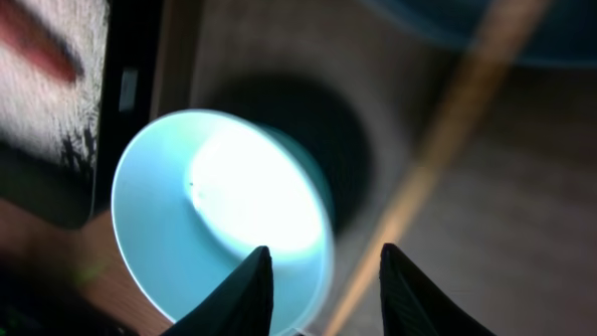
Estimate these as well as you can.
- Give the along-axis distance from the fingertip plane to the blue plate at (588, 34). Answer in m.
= 0.073
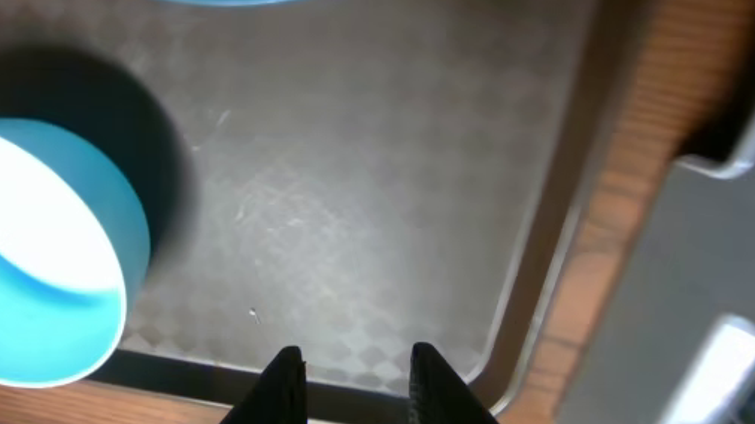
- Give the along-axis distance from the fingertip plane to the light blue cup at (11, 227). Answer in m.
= 0.135
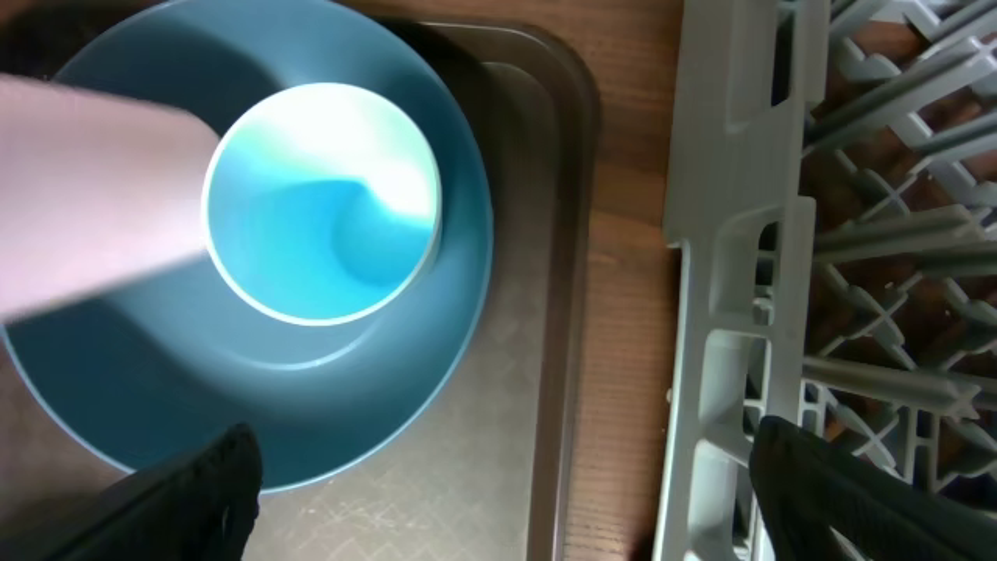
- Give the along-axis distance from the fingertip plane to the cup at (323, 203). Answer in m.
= 0.145
